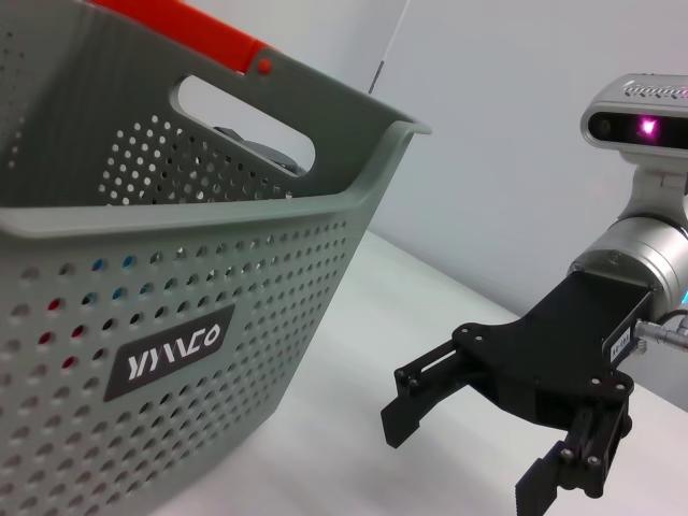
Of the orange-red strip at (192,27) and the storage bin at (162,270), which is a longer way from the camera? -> The orange-red strip
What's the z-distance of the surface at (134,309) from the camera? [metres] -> Approximately 0.193m
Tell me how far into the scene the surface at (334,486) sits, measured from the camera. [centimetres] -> Approximately 36.2cm
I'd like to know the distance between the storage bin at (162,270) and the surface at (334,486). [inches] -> Approximately 8.4in
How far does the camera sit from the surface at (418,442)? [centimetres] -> Approximately 44.1cm
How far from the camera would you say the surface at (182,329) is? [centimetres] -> Approximately 22.1cm
